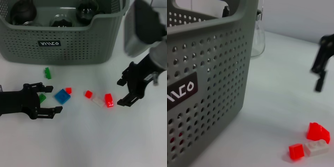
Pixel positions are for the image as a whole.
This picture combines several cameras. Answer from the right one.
Checking: how far is the red block at (318, 132) from my camera right now? Measure in cm.
Answer:
30.8 cm.
With the gripper opened to 2 cm, will the red block at (318, 132) fit between the fingers?
Answer:
Nope.
